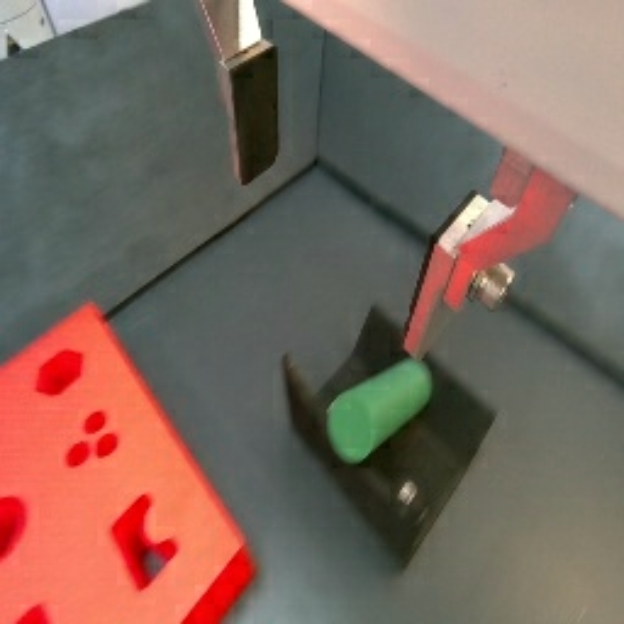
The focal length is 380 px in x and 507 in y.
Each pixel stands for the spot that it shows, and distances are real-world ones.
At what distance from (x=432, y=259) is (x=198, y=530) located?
0.20 metres

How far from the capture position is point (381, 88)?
46.7 cm

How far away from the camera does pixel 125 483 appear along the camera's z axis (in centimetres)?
25.7

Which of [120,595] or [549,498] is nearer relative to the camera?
[120,595]

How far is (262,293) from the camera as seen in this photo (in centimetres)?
40.9

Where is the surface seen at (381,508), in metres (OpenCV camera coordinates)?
(0.049, 0.093, 0.242)

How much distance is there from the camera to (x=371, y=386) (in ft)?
0.83

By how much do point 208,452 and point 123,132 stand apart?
27.5 cm

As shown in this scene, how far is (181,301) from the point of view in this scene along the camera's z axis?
411 mm

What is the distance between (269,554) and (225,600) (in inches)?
1.56

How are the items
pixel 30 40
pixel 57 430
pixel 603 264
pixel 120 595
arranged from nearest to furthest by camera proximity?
pixel 120 595 → pixel 57 430 → pixel 603 264 → pixel 30 40

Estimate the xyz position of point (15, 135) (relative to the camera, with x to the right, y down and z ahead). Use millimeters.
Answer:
(-279, -130, 365)

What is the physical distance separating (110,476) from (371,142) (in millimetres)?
388

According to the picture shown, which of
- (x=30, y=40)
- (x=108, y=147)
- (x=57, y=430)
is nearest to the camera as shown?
(x=57, y=430)

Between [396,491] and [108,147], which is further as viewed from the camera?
[108,147]

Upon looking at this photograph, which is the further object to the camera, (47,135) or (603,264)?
(47,135)

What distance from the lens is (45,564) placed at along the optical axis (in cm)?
23.4

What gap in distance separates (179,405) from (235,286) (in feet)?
0.39

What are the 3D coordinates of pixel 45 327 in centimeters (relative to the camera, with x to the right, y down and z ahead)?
(-25.7, 1.0, 37.4)

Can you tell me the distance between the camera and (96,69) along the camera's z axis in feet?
1.30

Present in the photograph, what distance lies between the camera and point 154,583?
22.5 centimetres

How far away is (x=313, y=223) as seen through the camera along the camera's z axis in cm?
46.3

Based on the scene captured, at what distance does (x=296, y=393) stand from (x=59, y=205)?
0.952 feet
